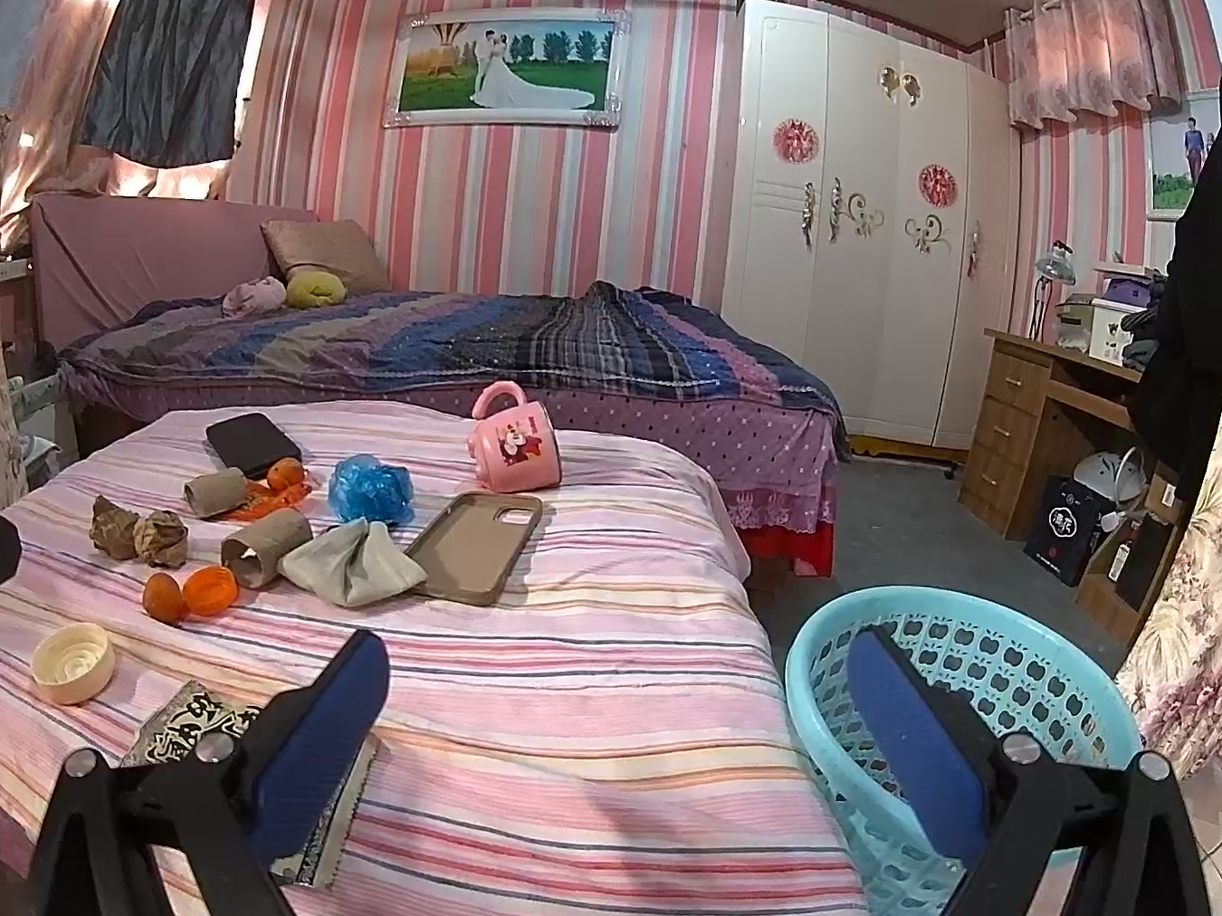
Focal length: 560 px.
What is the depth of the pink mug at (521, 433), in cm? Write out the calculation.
True size ~ 7.6 cm
Edge pixels: (468, 445), (551, 428)
Apparent size = sqrt((551 - 468)**2 + (445 - 428)**2) = 85 px
Depth = focal length * true size / apparent size = 560 * 7.6 / 85 = 50.1 cm
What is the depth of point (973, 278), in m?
2.229
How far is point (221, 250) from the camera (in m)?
1.822
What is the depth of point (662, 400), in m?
1.049
